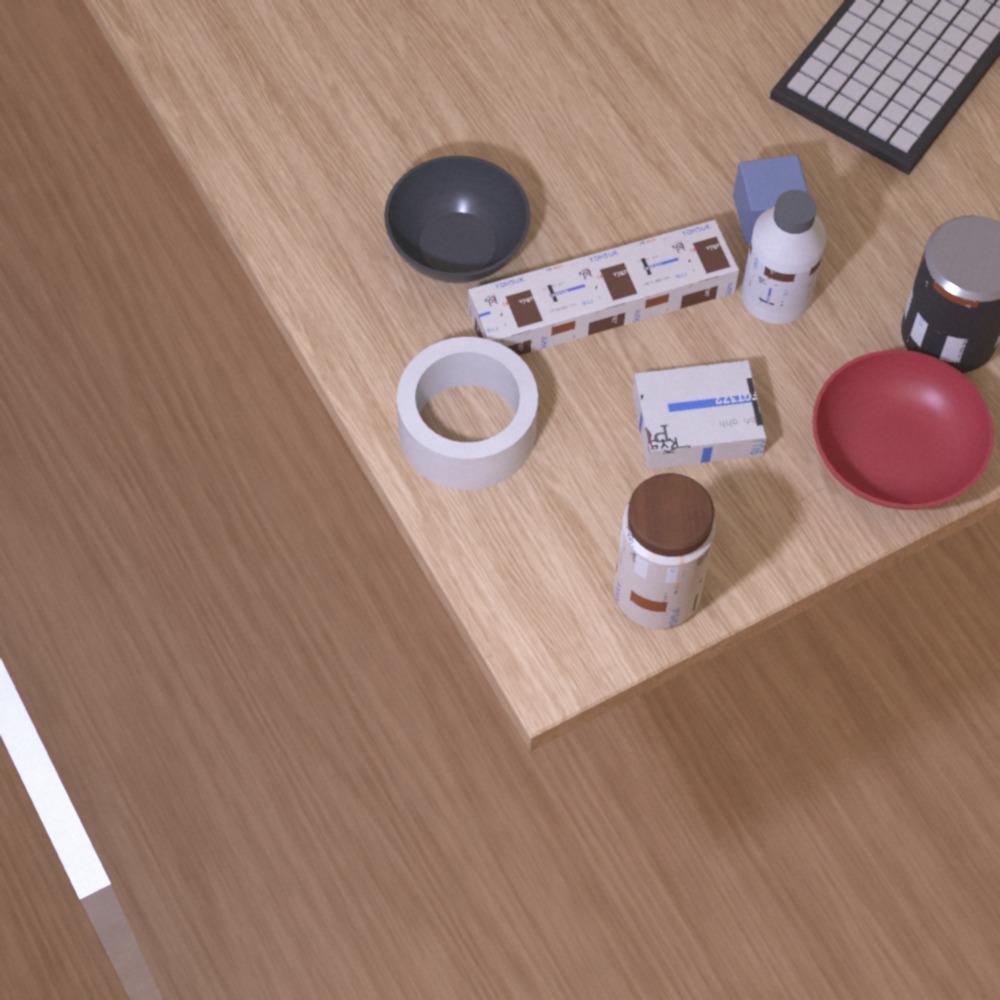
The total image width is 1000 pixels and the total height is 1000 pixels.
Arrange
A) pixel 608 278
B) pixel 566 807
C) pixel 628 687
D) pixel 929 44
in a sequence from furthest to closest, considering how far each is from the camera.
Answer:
pixel 566 807, pixel 929 44, pixel 608 278, pixel 628 687

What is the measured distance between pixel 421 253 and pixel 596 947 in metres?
0.811

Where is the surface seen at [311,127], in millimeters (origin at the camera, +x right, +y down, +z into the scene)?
(-151, -298, 1784)

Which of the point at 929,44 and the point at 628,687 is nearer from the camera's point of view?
the point at 628,687

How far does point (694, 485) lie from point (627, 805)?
84.7 centimetres

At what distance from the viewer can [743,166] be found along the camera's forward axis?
171.4 cm

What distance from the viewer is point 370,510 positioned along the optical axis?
2.429 metres

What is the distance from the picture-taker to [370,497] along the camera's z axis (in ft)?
7.993

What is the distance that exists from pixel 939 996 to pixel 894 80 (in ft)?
3.022

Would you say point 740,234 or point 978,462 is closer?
point 978,462

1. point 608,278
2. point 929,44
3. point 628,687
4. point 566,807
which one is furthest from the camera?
point 566,807

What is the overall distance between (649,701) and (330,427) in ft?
1.554

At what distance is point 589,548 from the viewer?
161.3cm

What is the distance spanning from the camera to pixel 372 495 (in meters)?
2.437

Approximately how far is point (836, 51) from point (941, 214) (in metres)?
0.166

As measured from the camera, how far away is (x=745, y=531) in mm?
1621

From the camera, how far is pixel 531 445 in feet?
5.381

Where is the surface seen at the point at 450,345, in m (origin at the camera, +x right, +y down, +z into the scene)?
(-0.036, -0.113, 1.635)

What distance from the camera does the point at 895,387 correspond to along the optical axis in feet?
5.466

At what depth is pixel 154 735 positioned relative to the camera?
90.71 inches

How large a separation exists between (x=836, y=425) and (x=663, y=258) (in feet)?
0.600

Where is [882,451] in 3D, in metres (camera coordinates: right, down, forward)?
(0.283, -0.036, 1.649)
